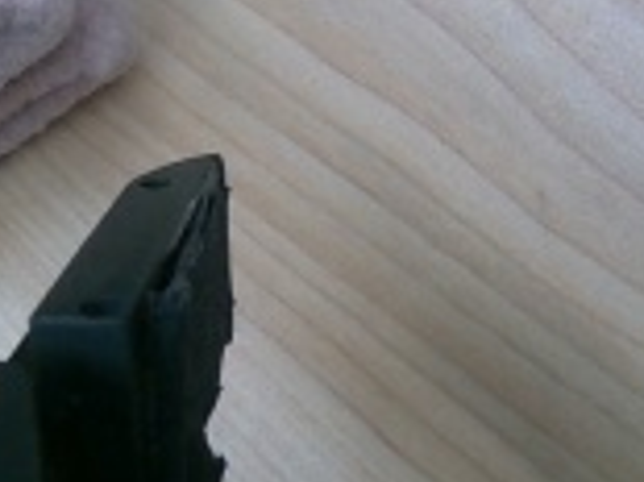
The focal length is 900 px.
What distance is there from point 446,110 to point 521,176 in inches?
0.69

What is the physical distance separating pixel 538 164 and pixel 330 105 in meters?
0.04

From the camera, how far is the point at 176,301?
0.08 m

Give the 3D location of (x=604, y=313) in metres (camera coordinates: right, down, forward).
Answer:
(0.047, 0.012, 0.150)

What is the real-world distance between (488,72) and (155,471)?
10.4cm

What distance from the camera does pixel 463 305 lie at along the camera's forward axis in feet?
0.50

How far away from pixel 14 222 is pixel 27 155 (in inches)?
0.48

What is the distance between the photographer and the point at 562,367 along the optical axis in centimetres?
14.9

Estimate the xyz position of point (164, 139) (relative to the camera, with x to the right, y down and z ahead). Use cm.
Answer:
(-2.8, -1.8, 16.2)

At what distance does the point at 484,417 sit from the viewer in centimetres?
15.0

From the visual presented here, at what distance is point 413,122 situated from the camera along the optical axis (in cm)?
15.7

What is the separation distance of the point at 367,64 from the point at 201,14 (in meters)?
0.03

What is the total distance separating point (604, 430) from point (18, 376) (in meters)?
0.11

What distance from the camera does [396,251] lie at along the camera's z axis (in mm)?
155

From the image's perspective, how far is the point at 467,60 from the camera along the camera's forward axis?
0.517ft

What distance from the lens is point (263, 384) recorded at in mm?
155

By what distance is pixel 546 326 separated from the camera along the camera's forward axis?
0.494ft

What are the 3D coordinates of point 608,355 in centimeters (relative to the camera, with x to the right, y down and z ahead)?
(4.8, 1.9, 14.9)
